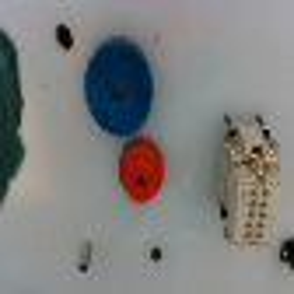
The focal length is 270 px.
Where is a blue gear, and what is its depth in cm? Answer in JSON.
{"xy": [117, 85], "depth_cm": 24.8}
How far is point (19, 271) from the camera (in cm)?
37.0
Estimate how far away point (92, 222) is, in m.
0.331
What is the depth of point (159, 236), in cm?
33.2
